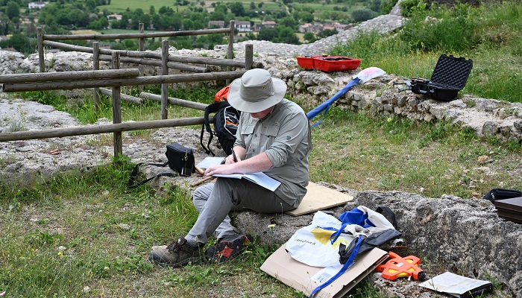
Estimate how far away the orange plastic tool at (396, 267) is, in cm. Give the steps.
Opposite edges: (375, 270), (422, 269)
Physical size across the line of sight ~ 29.6 cm
Apparent size = sqrt((422 - 375)**2 + (270 - 269)**2) = 47 px
Focal length ~ 580 px
Depth = focal length * physical size / apparent size = 580 * 29.6 / 47 = 365.3 cm
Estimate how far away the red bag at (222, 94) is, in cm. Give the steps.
Opposite edges: (229, 84), (215, 101)
Physical size across the line of sight ~ 34.1 cm
Apparent size = sqrt((229 - 215)**2 + (101 - 84)**2) = 22 px
Depth = focal length * physical size / apparent size = 580 * 34.1 / 22 = 899.0 cm
